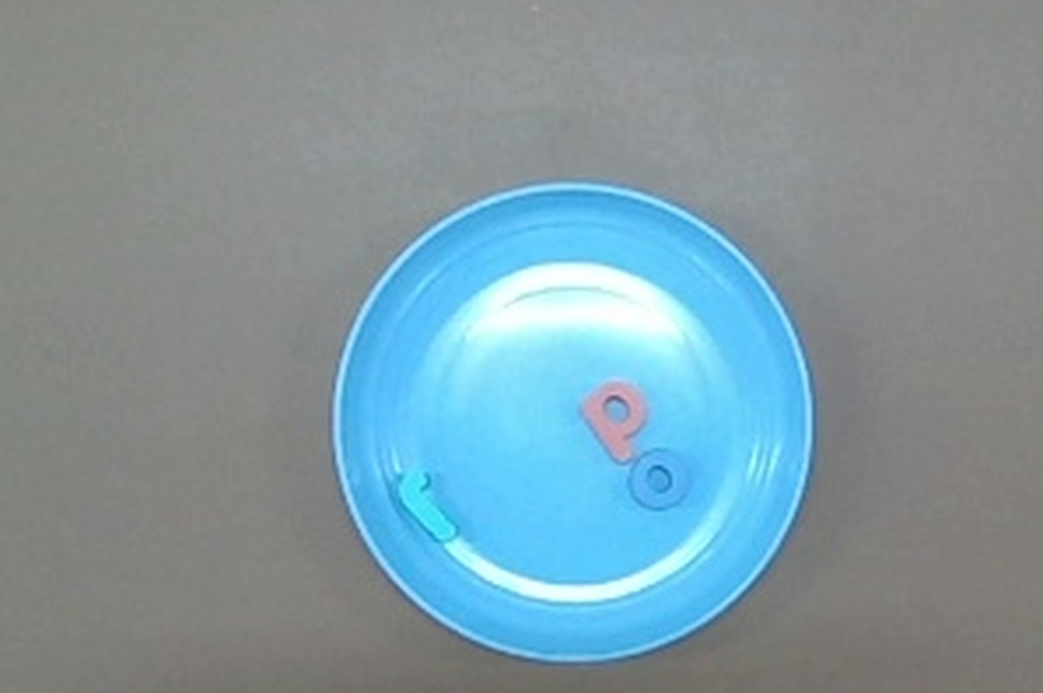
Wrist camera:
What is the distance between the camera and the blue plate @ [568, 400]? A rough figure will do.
58cm
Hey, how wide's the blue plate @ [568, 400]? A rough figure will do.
20cm
